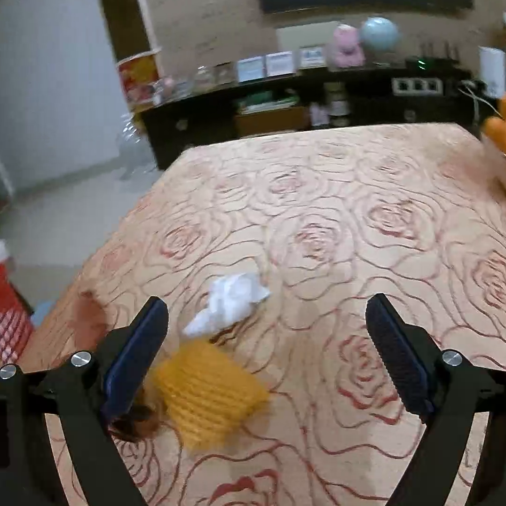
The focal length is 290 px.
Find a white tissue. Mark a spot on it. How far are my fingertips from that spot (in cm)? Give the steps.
Where the fingertips would meet: at (269, 305), depth ≈ 12.9 cm
White tissue: at (234, 294), depth ≈ 22.9 cm
Forward = object depth − fingertip depth = 22.9 − 12.9 = 10.0 cm
Right of the fingertips ≈ -2.7 cm
Down from the fingertips ≈ 1.9 cm
Total distance = √(forward² + right² + down²) = √(10.0² + (-2.7)² + 1.9²) = 10.5 cm
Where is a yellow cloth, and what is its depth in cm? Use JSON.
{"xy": [208, 391], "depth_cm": 16.9}
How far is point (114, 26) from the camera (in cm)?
143.9
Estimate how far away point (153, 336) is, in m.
0.095
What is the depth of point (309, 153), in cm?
50.1
